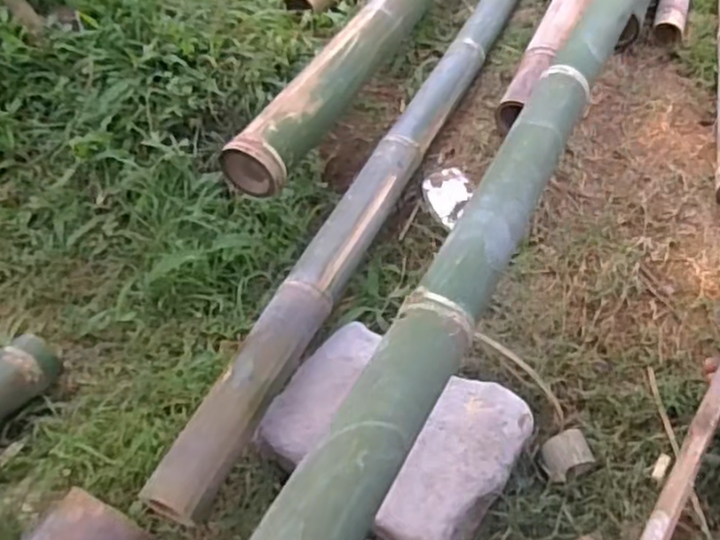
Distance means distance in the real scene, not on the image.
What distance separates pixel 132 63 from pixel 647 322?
90.2 centimetres

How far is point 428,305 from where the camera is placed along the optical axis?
54.6cm

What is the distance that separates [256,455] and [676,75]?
0.872 meters

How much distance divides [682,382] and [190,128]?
2.657ft

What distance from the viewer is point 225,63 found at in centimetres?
115.8

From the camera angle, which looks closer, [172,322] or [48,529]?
[48,529]

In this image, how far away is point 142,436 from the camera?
0.840 meters

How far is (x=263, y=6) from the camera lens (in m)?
1.250

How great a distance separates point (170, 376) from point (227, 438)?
0.670 feet

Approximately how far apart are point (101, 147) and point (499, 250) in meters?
0.742

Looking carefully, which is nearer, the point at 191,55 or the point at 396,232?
the point at 396,232

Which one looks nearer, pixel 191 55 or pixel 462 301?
pixel 462 301

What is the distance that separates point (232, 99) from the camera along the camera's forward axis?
113.9cm

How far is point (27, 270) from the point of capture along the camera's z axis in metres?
1.043

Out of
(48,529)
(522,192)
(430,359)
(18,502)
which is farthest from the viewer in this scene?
(18,502)

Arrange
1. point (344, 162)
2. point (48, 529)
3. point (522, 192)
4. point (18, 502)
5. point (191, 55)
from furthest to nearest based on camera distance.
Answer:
point (191, 55) → point (344, 162) → point (18, 502) → point (48, 529) → point (522, 192)

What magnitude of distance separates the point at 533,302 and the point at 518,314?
2.5 centimetres

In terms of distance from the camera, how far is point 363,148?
3.498 ft

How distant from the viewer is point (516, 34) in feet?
3.914

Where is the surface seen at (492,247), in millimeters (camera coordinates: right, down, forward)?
(116, -20, 589)

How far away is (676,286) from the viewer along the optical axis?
830mm

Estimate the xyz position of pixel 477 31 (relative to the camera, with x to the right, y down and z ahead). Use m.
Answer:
(0.196, -0.399, 1.114)

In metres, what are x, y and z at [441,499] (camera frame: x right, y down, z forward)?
(0.086, 0.226, 0.704)
